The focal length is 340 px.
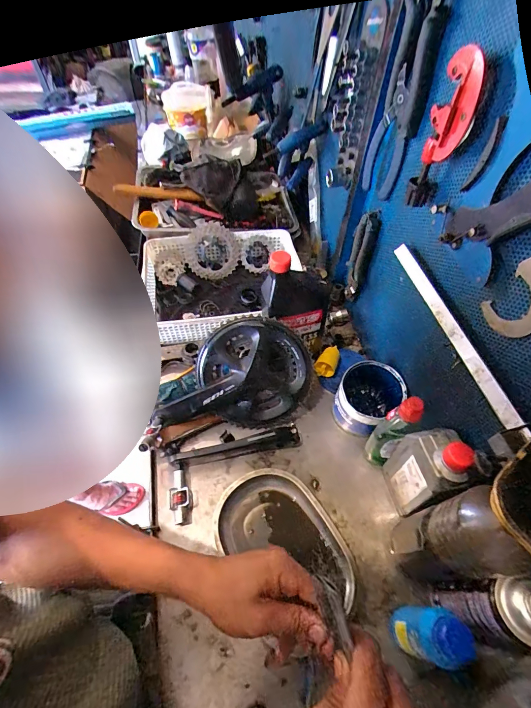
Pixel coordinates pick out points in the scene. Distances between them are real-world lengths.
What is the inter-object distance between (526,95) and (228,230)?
0.596 meters

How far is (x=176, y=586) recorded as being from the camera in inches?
12.89

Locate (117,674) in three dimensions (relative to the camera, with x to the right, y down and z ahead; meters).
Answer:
(-0.132, 0.286, 0.307)

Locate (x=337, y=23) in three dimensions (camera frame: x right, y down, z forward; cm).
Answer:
(11.7, -53.9, 56.0)

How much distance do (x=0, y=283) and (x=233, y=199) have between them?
57.2 cm

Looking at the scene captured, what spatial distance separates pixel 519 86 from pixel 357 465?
502 mm

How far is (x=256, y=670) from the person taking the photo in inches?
16.34

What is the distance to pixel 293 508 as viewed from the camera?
520 mm

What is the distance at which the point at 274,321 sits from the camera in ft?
1.804

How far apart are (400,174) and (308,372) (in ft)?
1.065

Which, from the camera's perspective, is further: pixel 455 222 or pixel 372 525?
pixel 372 525

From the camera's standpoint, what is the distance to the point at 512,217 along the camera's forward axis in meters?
0.314

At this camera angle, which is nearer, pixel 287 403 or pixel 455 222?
pixel 455 222

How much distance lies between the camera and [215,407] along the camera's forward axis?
0.586m

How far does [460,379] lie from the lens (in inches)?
16.50

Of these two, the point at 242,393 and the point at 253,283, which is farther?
the point at 253,283

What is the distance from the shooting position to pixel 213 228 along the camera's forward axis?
0.774m

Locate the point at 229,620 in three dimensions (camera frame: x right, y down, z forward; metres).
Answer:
(-0.032, 0.237, 0.306)

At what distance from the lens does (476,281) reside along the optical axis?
1.208ft

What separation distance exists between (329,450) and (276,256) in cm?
33.3

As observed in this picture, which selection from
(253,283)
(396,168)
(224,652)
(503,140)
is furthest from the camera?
(253,283)

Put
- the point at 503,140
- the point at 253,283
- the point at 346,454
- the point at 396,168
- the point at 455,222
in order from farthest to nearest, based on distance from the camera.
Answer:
the point at 253,283 → the point at 346,454 → the point at 396,168 → the point at 455,222 → the point at 503,140

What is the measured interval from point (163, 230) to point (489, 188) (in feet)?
2.149
